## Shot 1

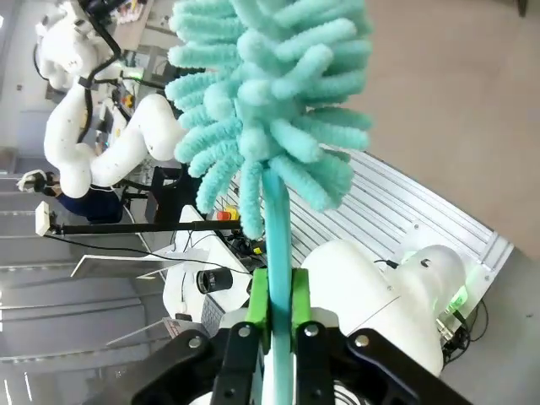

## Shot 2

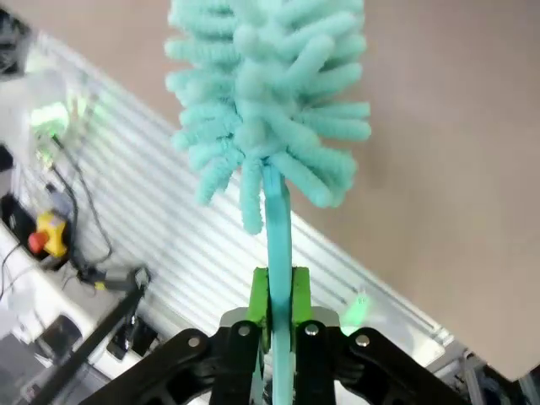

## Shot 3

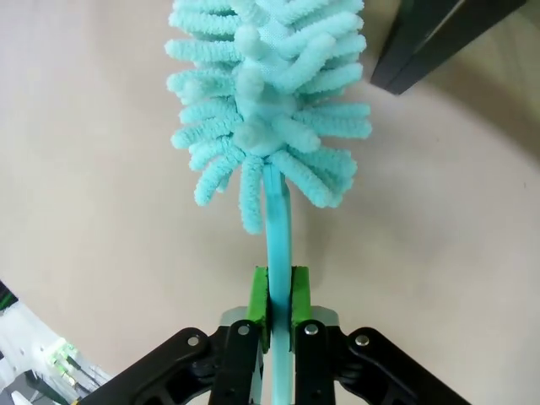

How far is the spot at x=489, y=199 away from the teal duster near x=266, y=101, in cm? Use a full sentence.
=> Taking depth into account, the spot at x=489, y=199 and the teal duster near x=266, y=101 are 20.0cm apart.
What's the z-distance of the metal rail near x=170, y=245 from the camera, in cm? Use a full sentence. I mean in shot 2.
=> The camera's distance to the metal rail near x=170, y=245 comes out to 54.7cm.
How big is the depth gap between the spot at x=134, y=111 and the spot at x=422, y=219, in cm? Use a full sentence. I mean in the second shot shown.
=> The depth gap between the spot at x=422, y=219 and the farther spot at x=134, y=111 is 19.5cm.
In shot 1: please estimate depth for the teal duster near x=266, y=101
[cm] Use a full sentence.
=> From the lens, the teal duster near x=266, y=101 is about 8.9cm away.
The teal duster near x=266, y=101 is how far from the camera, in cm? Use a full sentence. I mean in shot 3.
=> Measured from the camera, the teal duster near x=266, y=101 is 9.0cm away.
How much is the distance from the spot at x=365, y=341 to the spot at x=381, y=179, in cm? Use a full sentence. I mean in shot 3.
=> Between the spot at x=365, y=341 and the spot at x=381, y=179, the distance is 13.9cm.
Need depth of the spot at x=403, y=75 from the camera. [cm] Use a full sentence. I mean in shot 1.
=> The spot at x=403, y=75 appears at a camera distance of 54.0cm.
